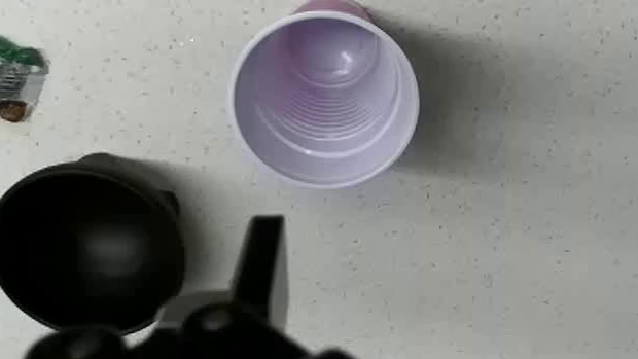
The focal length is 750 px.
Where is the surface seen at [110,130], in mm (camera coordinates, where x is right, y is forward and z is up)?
(-136, 499, 32)

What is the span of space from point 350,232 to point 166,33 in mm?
180

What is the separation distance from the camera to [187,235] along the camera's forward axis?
529 mm

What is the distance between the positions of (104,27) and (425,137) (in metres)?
0.213

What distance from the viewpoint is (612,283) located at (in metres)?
0.525

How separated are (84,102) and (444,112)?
231 millimetres

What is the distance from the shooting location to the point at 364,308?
0.546 metres

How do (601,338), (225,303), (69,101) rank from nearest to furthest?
(225,303) < (69,101) < (601,338)

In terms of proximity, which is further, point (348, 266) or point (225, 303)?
point (348, 266)

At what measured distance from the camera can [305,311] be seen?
0.549 m

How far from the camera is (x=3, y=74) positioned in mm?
469

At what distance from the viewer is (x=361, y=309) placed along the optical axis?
0.546 meters

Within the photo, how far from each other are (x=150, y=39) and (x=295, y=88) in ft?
0.341

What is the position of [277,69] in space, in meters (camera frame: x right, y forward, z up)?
(-0.023, 0.422, 0.062)

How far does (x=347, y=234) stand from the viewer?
20.53 inches

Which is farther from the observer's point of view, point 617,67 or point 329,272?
point 329,272

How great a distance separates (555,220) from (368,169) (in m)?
0.184

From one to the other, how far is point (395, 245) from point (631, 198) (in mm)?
161

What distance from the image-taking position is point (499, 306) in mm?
539

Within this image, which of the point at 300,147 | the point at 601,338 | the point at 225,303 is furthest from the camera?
the point at 601,338

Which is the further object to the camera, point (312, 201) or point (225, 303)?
point (312, 201)

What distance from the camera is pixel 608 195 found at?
0.498 m

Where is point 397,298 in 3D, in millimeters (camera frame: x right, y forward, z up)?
(57, 541, -86)
